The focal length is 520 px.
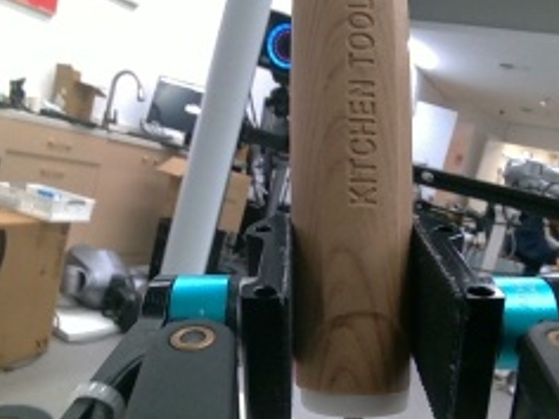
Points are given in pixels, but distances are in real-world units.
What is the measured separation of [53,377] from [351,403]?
1968 millimetres

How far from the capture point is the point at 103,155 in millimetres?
2949

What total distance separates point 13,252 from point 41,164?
108.9cm

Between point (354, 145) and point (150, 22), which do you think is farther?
point (150, 22)

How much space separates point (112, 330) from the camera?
2268mm

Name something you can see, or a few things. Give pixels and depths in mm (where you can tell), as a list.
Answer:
- handle [351, 178]: 83 mm
- white pole [223, 121]

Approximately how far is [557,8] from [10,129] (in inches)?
176.37

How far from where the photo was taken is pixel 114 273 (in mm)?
2362

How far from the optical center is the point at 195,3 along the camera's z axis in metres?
4.082

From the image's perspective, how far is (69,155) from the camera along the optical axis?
278.8 centimetres

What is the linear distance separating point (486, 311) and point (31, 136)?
9.348ft

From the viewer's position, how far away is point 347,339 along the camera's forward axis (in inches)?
3.17

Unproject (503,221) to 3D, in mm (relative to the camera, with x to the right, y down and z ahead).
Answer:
(1317, 70, 2966)

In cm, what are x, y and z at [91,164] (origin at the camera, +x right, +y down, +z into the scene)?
(-103.6, -24.5, 289.9)

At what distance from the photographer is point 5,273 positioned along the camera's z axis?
5.526ft

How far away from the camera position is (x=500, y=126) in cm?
488.0

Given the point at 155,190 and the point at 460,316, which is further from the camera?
the point at 155,190

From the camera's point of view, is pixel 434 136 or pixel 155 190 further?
pixel 434 136
